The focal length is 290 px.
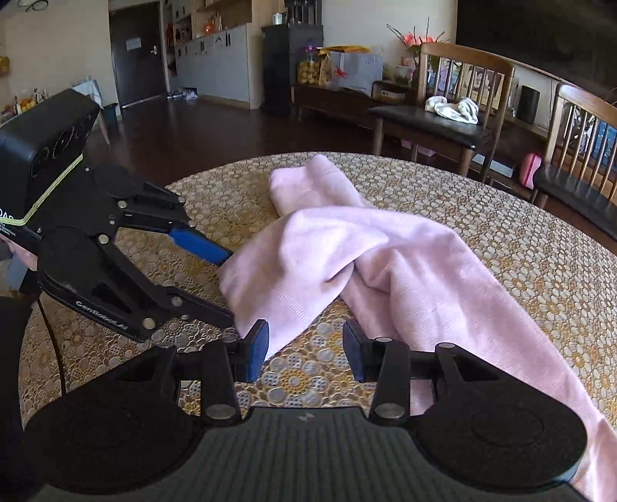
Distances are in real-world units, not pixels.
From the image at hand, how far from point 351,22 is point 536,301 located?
7.834 feet

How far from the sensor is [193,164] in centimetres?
171.1

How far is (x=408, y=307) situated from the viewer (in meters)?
0.196

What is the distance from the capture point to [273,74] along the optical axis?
2.180 metres

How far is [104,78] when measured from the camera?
8.913 ft

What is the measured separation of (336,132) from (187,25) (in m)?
3.565

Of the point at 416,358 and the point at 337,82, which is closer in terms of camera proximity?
the point at 416,358

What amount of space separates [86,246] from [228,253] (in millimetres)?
118

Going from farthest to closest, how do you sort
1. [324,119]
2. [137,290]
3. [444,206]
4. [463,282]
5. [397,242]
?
1. [324,119]
2. [444,206]
3. [397,242]
4. [463,282]
5. [137,290]

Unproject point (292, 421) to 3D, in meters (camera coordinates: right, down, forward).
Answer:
(-0.003, 0.032, 0.050)

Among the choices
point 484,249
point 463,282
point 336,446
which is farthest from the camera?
point 484,249

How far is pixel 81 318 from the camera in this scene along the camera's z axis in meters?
0.204

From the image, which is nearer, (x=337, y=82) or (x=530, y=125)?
(x=530, y=125)

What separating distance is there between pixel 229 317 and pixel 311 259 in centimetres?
7.3

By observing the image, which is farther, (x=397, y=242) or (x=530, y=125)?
(x=530, y=125)

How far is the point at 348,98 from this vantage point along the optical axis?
1.724 metres

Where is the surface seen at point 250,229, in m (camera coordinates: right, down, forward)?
(-0.059, -0.031, 0.304)

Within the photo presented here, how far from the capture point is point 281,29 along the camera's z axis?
182.2 centimetres

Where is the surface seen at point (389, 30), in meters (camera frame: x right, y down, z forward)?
(0.589, -1.601, 1.500)

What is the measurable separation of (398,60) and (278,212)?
196.6 centimetres

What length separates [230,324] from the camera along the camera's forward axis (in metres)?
0.194

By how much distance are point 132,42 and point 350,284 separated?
20.078ft

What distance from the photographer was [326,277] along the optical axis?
0.215m
